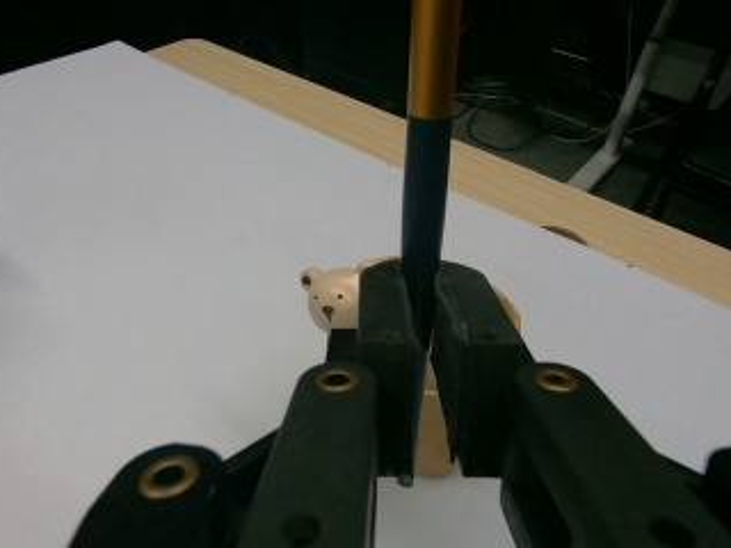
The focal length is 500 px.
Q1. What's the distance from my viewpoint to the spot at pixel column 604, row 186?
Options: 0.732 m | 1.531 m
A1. 1.531 m

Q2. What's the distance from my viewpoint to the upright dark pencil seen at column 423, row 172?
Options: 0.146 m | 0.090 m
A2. 0.090 m

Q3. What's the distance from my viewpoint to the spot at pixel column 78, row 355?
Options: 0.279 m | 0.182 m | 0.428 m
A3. 0.279 m

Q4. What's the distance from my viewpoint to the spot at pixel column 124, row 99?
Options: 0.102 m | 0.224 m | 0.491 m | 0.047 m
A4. 0.491 m

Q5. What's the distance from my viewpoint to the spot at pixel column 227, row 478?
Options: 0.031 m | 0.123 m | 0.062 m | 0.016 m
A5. 0.062 m

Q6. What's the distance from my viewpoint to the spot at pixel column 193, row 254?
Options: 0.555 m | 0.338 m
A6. 0.338 m

